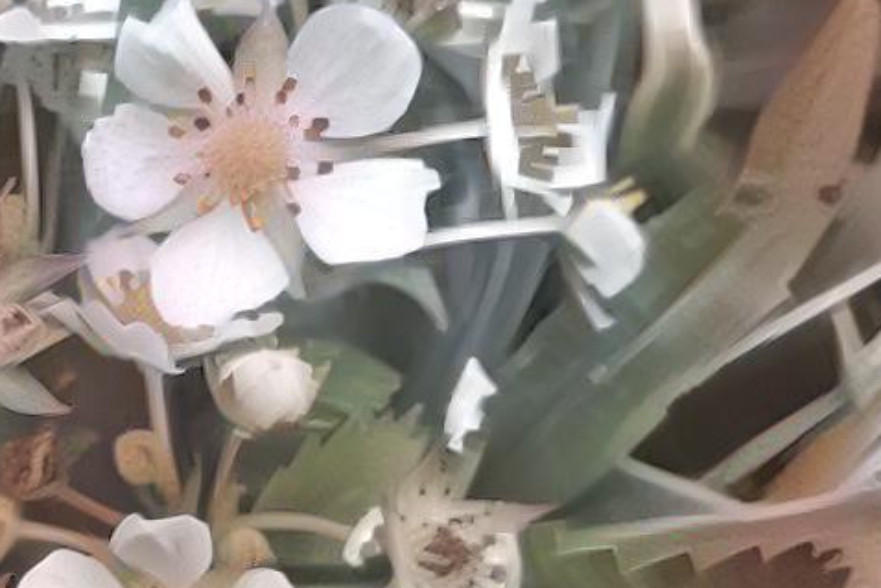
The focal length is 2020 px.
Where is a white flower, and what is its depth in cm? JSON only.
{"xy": [258, 152], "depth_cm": 12.1}
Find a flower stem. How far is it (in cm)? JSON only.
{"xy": [28, 163], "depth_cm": 12.4}
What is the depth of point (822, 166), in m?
0.129
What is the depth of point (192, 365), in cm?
12.5
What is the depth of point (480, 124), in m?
0.124
